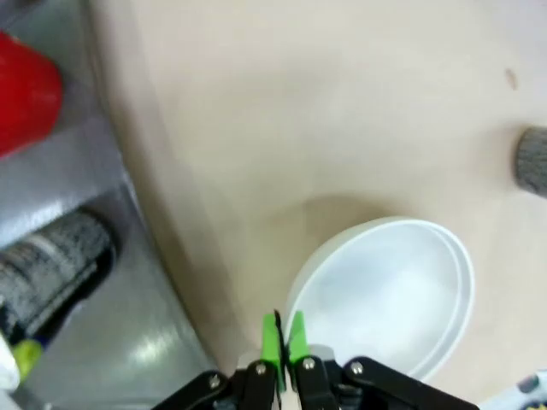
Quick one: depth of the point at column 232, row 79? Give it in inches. ~6.3 in
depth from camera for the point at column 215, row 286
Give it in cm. ~19.7 cm
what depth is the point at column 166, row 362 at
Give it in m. ~0.210 m
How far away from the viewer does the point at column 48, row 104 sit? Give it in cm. ~13.1 cm
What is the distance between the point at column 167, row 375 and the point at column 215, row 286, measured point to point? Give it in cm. ~9.5 cm
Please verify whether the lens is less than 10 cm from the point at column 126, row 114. nope
